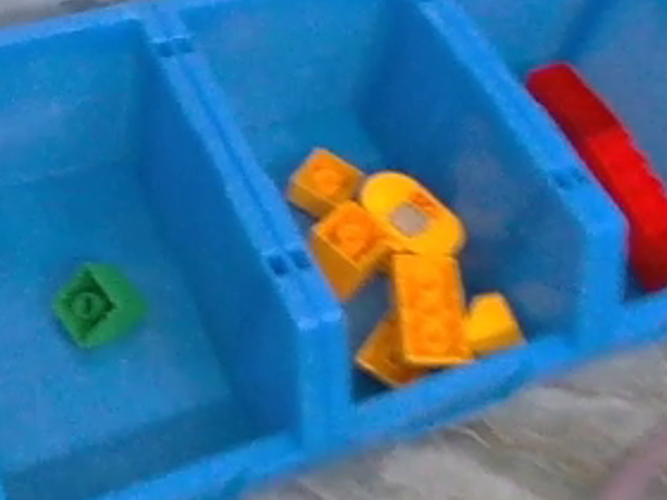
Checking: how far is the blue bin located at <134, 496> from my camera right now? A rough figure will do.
Close to 39 cm.

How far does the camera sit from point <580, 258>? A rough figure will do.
The depth is 46 cm.

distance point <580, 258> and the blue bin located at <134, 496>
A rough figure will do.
I get 24 cm.

